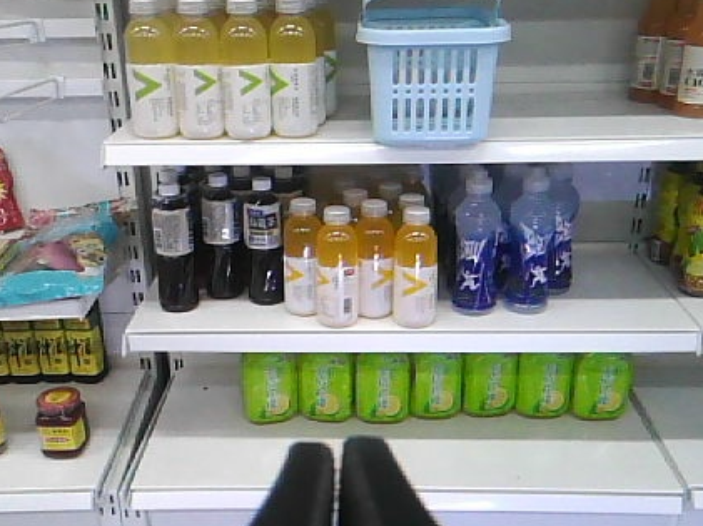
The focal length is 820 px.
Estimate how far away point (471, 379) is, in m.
1.49
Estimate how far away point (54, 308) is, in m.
1.24
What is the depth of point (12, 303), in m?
1.23
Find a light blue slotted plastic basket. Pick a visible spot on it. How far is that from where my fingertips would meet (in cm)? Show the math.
Where the fingertips would meet: pixel (338, 497), depth ≈ 12.0 cm
Light blue slotted plastic basket: pixel (433, 65), depth ≈ 106.9 cm
Forward = object depth − fingertip depth = 106.9 − 12.0 = 94.9 cm
Right of the fingertips ≈ 12.5 cm
Down from the fingertips ≈ -32.2 cm
Distance = √(forward² + right² + down²) = √(94.9² + 12.5² + (-32.2)²) = 101.0 cm
